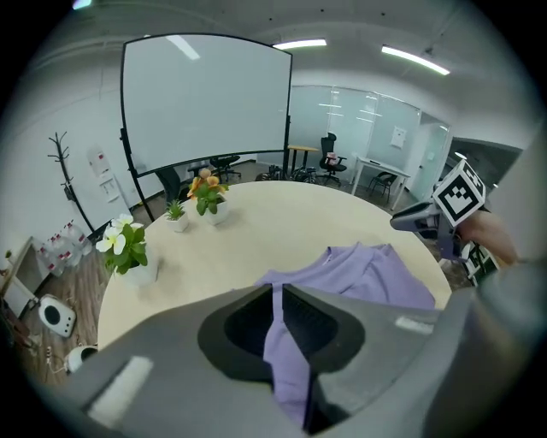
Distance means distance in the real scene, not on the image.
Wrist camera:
- straight-line distance the spot at pixel x=261, y=233 to the spot at pixel x=216, y=200: 16.0 centimetres
- camera-to-spot at pixel x=214, y=115 distance: 66.0 centimetres
- closest to lens, the spot at pixel x=216, y=200 or the spot at pixel x=369, y=117: the spot at pixel x=216, y=200
- viewer distance to the spot at pixel x=186, y=128: 60.9 centimetres
- Euclidean the spot at pixel x=186, y=128–the spot at pixel x=305, y=227: 90.8 centimetres
- depth of the spot at pixel x=379, y=238: 34.1 centimetres
- the spot at pixel x=379, y=238 to the spot at pixel x=214, y=115 straight line: 108.7 centimetres
